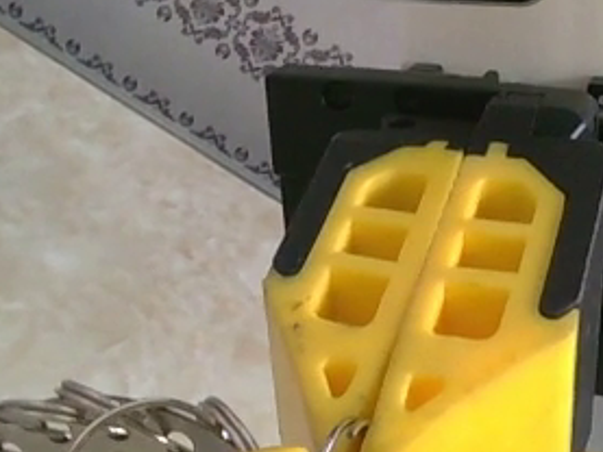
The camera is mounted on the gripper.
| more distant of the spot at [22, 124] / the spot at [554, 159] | spot at [22, 124] |
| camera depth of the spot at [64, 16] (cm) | 79.8 |
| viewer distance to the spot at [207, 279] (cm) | 60.7 |
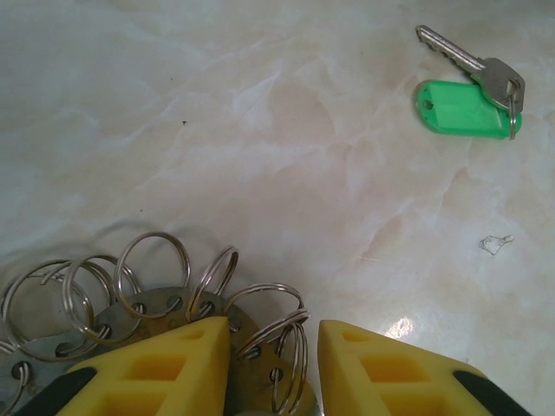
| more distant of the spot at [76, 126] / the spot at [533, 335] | spot at [533, 335] |
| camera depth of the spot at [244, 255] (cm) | 10.4 |
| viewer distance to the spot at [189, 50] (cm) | 11.0 |
